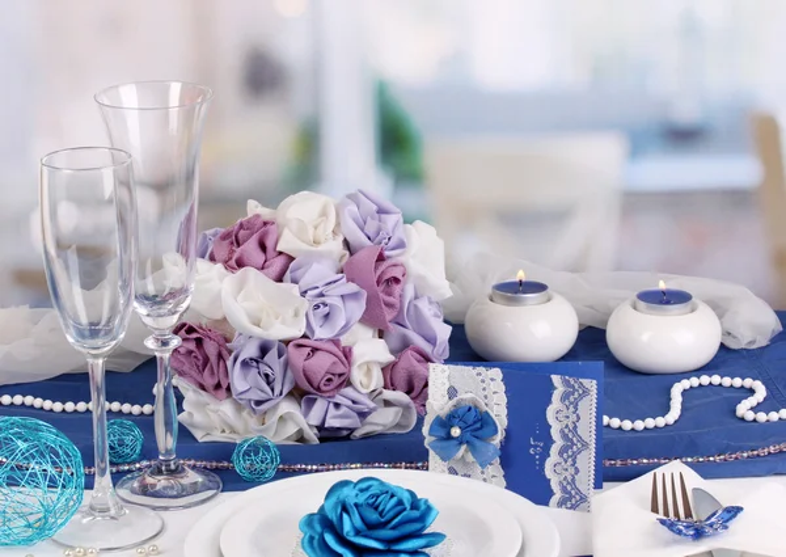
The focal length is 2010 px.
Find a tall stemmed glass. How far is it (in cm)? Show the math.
Location: (163, 258)
Edges: (159, 81), (170, 506)
Size in pixels = sqrt((170 - 159)**2 + (506 - 81)**2) = 425 px
Actual size ~ 24.1 cm
Depth = focal length * actual size / size in pixels = 2010 * 24.1 / 425 = 114.0 cm
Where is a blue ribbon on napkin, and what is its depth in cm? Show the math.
Location: (704, 524)
Edges: (668, 530), (742, 511)
Size in pixels = sqrt((742 - 668)**2 + (530 - 511)**2) = 76 px
Actual size ~ 4.0 cm
Depth = focal length * actual size / size in pixels = 2010 * 4.0 / 76 = 105.8 cm
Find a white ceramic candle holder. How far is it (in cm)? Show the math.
Location: (663, 338)
Edges: (607, 337), (719, 338)
Size in pixels = sqrt((719 - 607)**2 + (338 - 337)**2) = 112 px
Actual size ~ 7.5 cm
Depth = focal length * actual size / size in pixels = 2010 * 7.5 / 112 = 134.6 cm
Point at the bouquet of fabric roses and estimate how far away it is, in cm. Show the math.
Location: (313, 321)
Edges: (185, 395), (442, 248)
Size in pixels = sqrt((442 - 185)**2 + (395 - 248)**2) = 296 px
Actual size ~ 18.3 cm
Depth = focal length * actual size / size in pixels = 2010 * 18.3 / 296 = 124.3 cm
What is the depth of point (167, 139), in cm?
112.7
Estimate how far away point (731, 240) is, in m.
1.697
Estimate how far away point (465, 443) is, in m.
1.144
